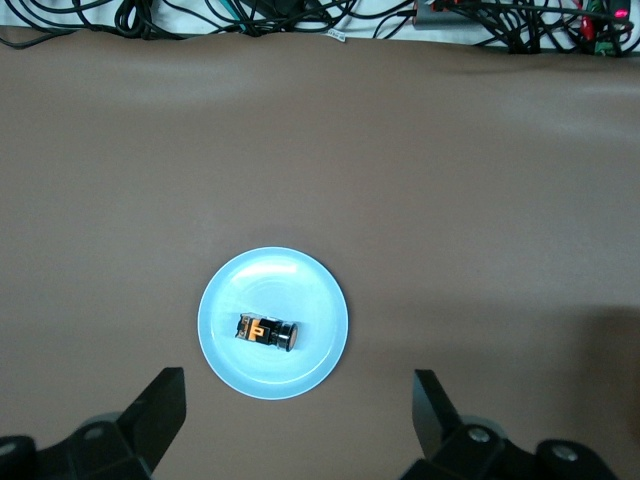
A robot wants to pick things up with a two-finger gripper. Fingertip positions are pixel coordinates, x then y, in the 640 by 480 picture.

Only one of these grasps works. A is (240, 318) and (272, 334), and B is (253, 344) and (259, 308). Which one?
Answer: B

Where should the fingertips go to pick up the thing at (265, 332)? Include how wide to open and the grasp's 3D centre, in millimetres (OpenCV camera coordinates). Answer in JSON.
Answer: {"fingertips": [[264, 349], [274, 309]], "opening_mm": 50, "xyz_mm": [-67, 106, 483]}

